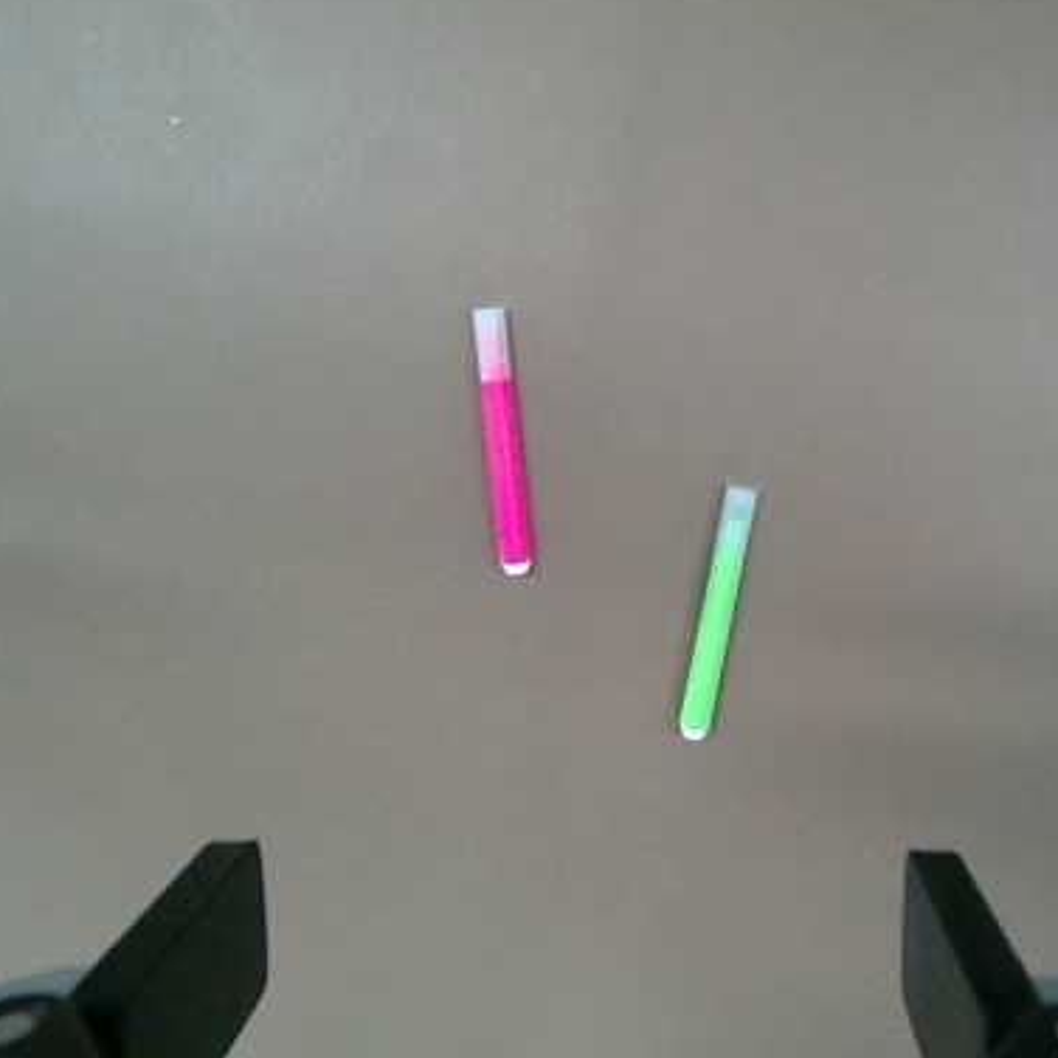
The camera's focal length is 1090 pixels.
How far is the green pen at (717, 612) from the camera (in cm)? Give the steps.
Actual span ≈ 13.3 cm
Endpoints: (692, 739), (742, 488)
Span in the image = √((742 - 692)² + (739 - 488)²) = 256 px
Distance = focal length · actual span / span in the image = 1090 · 13.3 / 256 = 56.6 cm
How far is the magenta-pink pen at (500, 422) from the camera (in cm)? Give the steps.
Actual span ≈ 13.4 cm
Endpoints: (488, 307), (518, 575)
Span in the image = √((518 - 488)² + (575 - 307)²) = 270 px
Distance = focal length · actual span / span in the image = 1090 · 13.4 / 270 = 54.1 cm
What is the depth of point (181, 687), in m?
0.565
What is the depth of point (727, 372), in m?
0.542
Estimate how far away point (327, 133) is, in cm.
52.5
